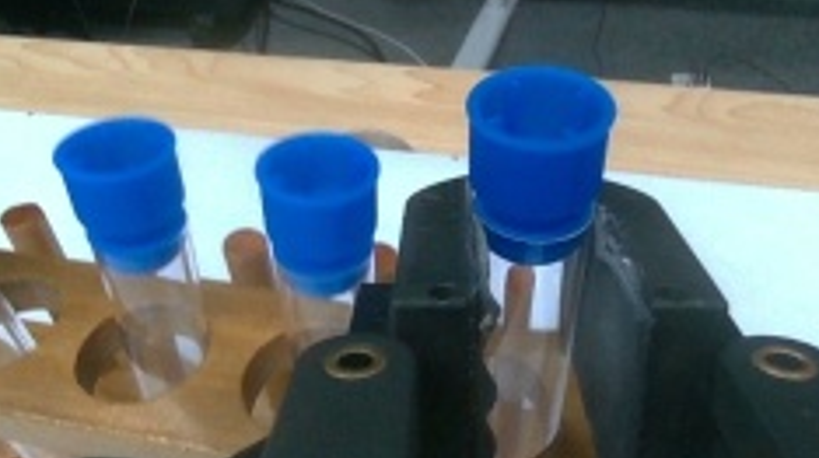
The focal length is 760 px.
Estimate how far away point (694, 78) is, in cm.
148.2
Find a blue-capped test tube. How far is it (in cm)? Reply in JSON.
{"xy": [120, 155], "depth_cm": 10.8}
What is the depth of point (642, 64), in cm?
152.8
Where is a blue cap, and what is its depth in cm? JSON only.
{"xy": [320, 166], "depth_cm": 10.2}
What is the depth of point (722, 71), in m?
1.492
